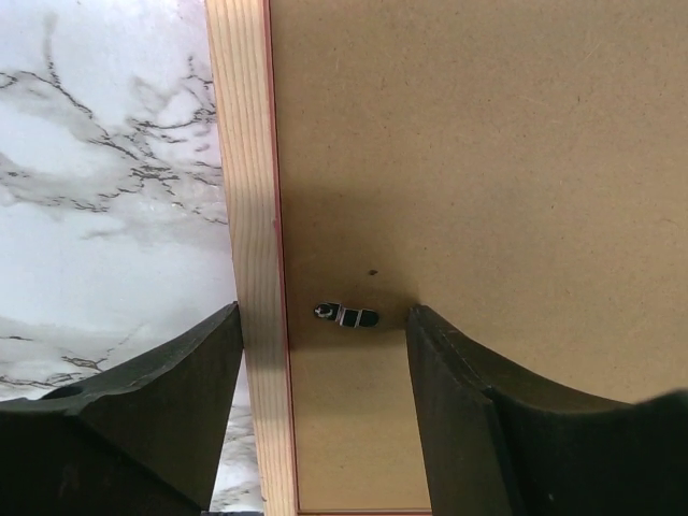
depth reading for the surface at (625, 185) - 13.4 cm
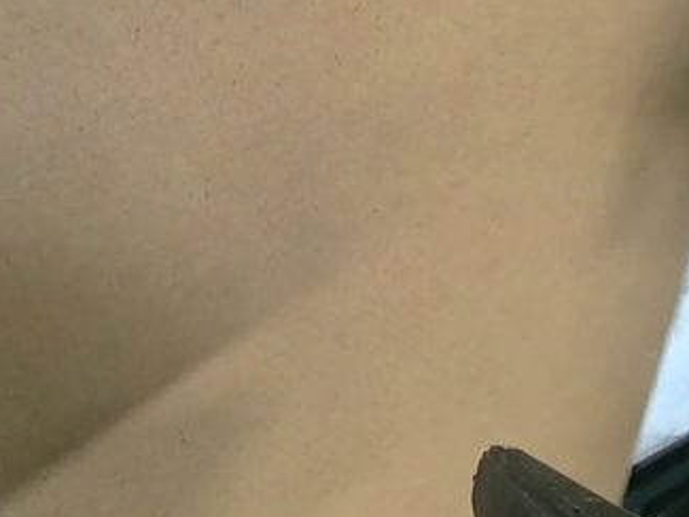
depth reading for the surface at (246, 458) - 20.7 cm
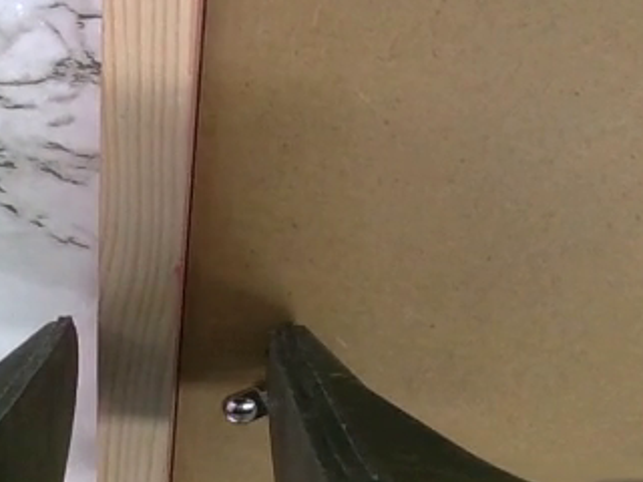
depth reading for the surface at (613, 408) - 17.2 cm
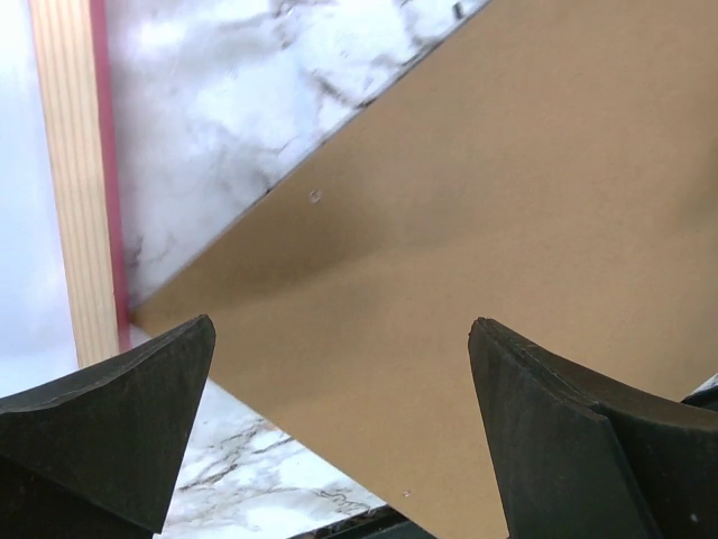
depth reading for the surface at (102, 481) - 8.4 cm
